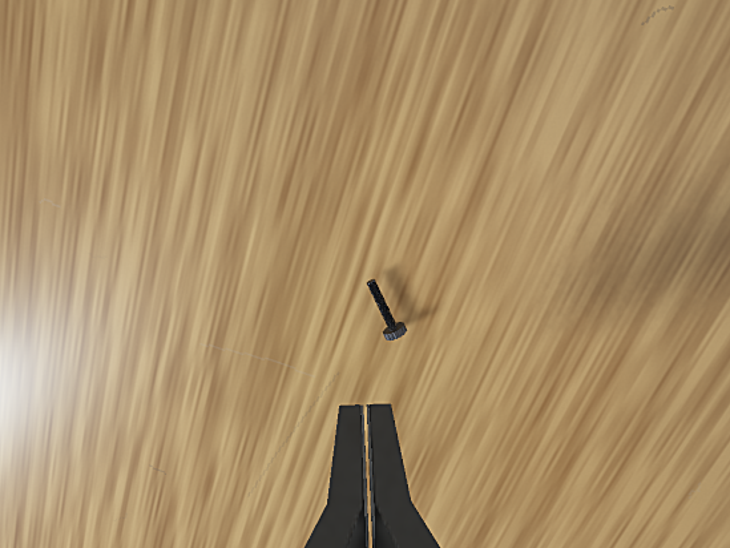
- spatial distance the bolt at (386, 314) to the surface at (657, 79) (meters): 0.093
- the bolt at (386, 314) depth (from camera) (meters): 0.148
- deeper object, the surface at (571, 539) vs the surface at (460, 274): surface at (571, 539)
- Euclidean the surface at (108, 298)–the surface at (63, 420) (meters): 0.055
